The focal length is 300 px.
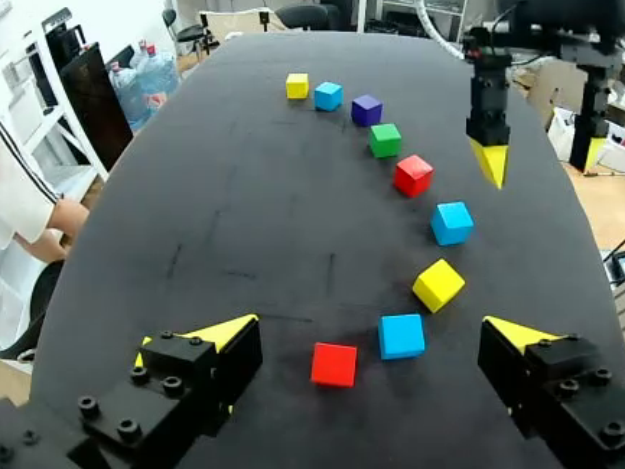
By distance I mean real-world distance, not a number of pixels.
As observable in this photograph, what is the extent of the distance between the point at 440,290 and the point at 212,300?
0.205 metres

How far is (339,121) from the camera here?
1.342 ft

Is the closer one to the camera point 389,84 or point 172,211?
point 172,211

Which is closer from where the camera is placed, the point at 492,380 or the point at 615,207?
the point at 492,380

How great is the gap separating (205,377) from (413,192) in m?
0.292

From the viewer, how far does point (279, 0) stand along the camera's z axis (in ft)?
7.806

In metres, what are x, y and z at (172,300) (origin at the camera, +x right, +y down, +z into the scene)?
(-0.141, 0.067, 0.276)

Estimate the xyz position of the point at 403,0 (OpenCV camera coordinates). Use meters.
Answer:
(0.743, -2.168, 2.109)

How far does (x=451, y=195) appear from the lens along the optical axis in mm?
322

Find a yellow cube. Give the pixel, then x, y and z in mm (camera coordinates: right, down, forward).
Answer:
[440,285], at (104, 43, 232)

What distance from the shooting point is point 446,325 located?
24.2 centimetres

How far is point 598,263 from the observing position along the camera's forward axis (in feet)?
0.806

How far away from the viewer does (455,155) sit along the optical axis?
360 millimetres

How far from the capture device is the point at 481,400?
19.9 cm

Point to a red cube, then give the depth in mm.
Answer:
[337,362], 209 mm

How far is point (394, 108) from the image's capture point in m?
0.422

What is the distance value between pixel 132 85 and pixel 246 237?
1.949 m

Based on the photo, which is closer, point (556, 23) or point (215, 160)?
point (556, 23)

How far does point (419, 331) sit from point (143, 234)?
1.019 feet

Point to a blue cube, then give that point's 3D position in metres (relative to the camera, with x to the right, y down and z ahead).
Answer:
[401, 335], at (0.065, 0.078, 0.215)
